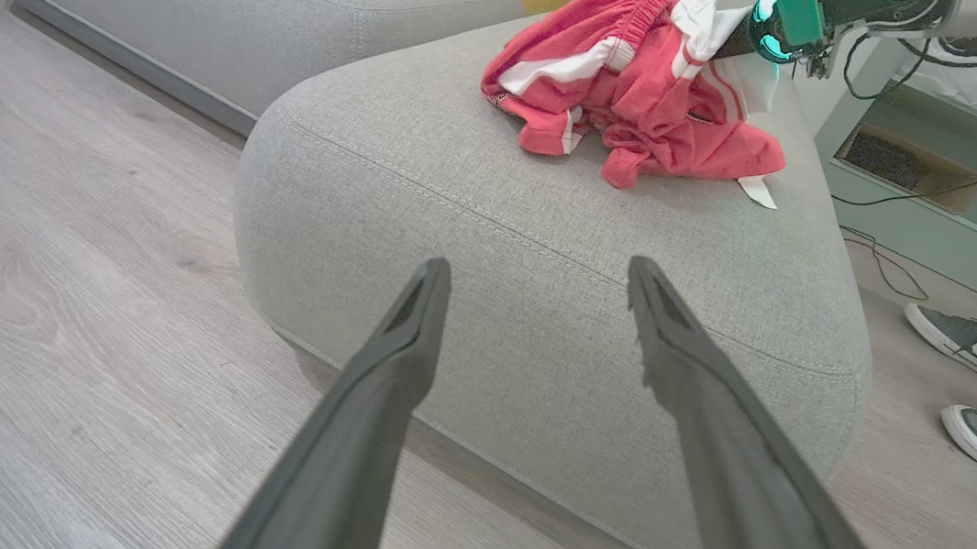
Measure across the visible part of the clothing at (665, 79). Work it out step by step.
True size ≈ 23.5 cm
Endpoints: (486, 94), (777, 71)
Size in pixels = √((777 − 486)² + (94 − 71)²) = 292 px
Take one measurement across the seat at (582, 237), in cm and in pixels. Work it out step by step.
True size ≈ 51.0 cm
Endpoints: (316, 76), (862, 406)
Size in pixels = √((862 − 316)² + (406 − 76)²) = 638 px
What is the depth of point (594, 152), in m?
0.39
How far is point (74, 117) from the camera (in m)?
0.76
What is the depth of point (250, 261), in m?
0.41
